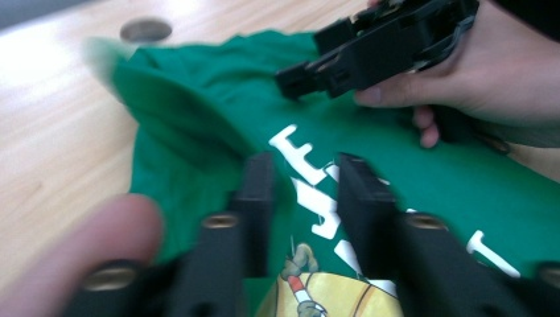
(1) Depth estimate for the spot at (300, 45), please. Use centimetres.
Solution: 27.9 cm.
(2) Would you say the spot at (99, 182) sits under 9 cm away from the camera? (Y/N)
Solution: N.
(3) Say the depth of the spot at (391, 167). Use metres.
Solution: 0.207 m.
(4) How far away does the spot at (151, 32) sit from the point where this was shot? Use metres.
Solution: 0.284 m.
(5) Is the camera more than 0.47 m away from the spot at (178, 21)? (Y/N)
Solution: N.
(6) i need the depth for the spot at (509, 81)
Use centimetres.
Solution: 17.1 cm.
